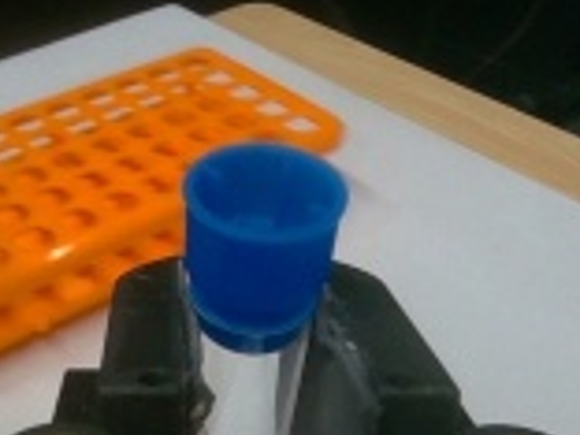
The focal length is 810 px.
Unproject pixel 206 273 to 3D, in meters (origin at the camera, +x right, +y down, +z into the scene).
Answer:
(-0.008, 0.005, 0.074)

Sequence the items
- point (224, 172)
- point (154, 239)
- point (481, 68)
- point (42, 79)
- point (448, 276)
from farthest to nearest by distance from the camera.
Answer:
point (481, 68)
point (42, 79)
point (448, 276)
point (154, 239)
point (224, 172)

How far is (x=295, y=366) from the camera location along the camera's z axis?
0.084m

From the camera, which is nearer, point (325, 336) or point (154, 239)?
point (325, 336)

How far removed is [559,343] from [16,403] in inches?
9.46

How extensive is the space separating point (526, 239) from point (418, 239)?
5.5 cm

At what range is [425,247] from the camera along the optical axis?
429 millimetres

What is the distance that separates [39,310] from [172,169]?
0.094 m

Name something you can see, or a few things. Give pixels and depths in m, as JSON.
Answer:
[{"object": "blue cap", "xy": [265, 239], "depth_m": 0.070}]

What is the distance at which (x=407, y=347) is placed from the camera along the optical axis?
0.083 m

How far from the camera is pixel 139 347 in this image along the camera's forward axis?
80 millimetres

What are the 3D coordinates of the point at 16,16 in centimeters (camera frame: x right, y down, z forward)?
(-42.9, -31.6, 124.6)

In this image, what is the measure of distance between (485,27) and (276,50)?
1.076m

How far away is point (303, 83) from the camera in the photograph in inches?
22.37

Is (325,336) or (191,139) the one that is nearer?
(325,336)

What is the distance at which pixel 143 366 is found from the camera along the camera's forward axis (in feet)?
0.251

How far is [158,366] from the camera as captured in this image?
7.7 centimetres

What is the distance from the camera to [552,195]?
47.4cm
